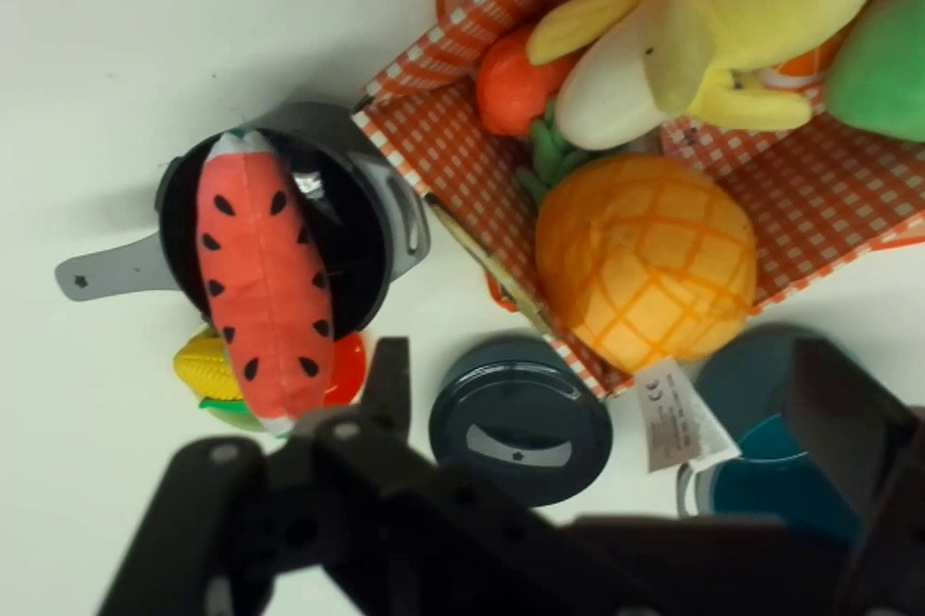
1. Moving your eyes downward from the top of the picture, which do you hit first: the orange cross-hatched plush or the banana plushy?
the banana plushy
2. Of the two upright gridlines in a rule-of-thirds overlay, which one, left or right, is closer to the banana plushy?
right
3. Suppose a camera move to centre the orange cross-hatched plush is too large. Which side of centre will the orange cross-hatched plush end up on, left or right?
left
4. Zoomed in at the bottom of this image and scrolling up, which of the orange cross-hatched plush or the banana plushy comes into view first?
the orange cross-hatched plush
